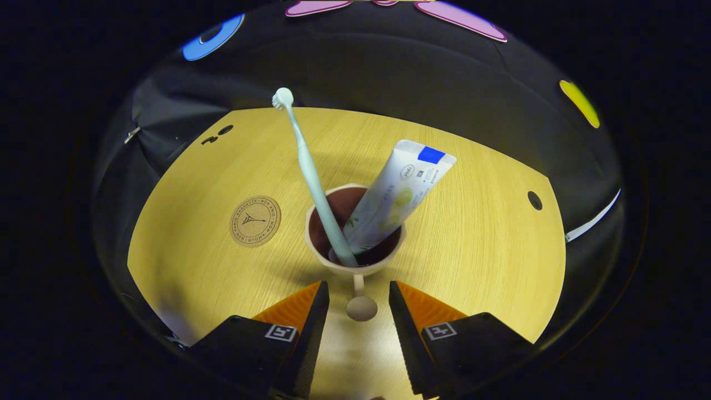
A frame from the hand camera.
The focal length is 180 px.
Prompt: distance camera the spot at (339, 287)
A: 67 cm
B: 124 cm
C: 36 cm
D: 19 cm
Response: D

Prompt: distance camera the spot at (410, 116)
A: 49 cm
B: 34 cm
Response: B

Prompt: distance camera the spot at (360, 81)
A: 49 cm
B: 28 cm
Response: B

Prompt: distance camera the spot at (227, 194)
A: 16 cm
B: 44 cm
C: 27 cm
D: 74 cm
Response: C

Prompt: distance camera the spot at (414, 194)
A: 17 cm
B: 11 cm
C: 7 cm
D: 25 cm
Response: B

